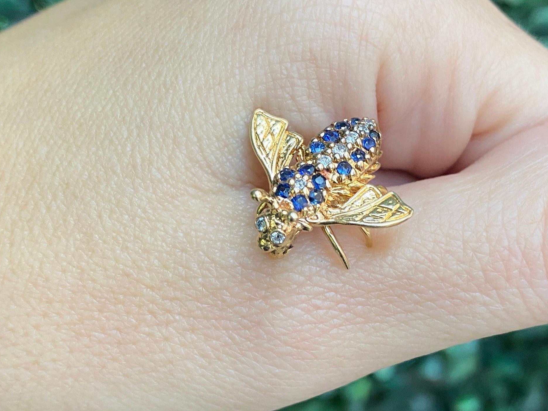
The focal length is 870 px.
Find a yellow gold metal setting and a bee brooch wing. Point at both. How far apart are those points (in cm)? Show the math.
Yellow gold metal setting: pixel (319, 182), depth ≈ 10.6 cm
Bee brooch wing: pixel (366, 209), depth ≈ 10.7 cm
Offset across the image ≈ 0.7 cm
Depth offset = 10.7 − 10.6 = 0.1 cm
Total distance = √(offset across the image² + depth offset²) = √(0.7² + 0.1²) = 0.7 cm
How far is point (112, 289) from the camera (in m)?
0.113
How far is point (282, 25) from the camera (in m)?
0.111
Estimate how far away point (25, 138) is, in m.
0.116
